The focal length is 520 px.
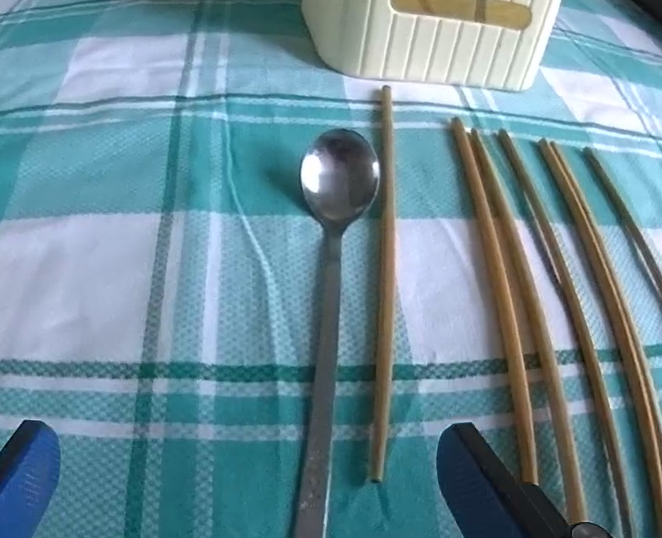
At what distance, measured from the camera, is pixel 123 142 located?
249mm

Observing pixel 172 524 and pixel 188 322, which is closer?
pixel 172 524

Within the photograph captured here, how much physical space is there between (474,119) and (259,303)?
0.626ft

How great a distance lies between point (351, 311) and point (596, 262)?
13.5 cm

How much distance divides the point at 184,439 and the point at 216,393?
2.0cm

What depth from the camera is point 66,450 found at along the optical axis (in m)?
0.15

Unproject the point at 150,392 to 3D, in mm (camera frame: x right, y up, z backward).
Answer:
(-61, -43, -168)

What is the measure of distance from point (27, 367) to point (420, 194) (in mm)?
194

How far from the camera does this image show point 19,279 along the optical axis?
7.43 inches

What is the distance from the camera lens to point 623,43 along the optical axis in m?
0.48

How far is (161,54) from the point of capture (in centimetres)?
31.1

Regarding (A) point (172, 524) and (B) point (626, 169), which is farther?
(B) point (626, 169)

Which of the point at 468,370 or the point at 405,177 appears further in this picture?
the point at 405,177

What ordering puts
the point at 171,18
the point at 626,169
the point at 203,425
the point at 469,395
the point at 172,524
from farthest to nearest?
the point at 171,18 > the point at 626,169 > the point at 469,395 > the point at 203,425 > the point at 172,524

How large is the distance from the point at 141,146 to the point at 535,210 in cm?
20.7

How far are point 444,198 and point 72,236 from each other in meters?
0.18

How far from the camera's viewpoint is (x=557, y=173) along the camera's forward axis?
28.4 cm

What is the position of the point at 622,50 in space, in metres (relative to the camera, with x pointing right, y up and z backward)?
(0.322, 0.230, -0.460)

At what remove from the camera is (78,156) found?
24.1cm

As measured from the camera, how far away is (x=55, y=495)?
5.45 inches

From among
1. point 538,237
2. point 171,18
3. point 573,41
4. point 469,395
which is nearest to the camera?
point 469,395

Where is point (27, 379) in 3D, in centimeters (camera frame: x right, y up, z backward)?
(-10.9, -4.0, -16.2)

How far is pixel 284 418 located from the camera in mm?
171
